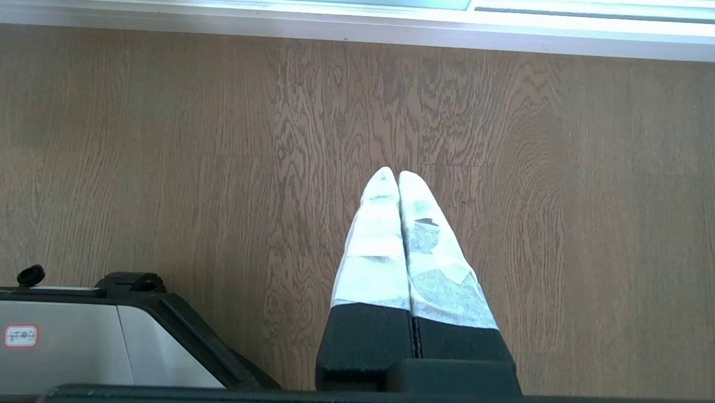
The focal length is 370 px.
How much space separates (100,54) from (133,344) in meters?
0.533

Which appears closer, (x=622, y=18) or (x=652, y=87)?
(x=622, y=18)

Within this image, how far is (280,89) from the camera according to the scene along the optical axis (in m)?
0.667

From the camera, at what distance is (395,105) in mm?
666

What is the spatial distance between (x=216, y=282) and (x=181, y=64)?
0.396 metres

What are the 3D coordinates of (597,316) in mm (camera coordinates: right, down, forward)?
(427, 205, 645)

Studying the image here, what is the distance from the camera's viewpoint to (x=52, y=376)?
432mm

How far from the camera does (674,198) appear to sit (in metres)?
0.665

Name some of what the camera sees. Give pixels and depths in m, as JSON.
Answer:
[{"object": "door track", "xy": [336, 26], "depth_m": 0.643}, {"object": "bare floor", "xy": [564, 194], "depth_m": 0.656}]

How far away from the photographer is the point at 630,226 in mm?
658

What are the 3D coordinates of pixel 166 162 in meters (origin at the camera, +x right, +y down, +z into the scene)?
(-0.339, -0.070, 0.651)

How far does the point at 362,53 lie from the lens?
67.4 centimetres

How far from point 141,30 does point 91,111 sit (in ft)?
0.567

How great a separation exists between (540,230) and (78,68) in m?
0.880

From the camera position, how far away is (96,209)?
64.1cm

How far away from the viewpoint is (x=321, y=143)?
659 millimetres
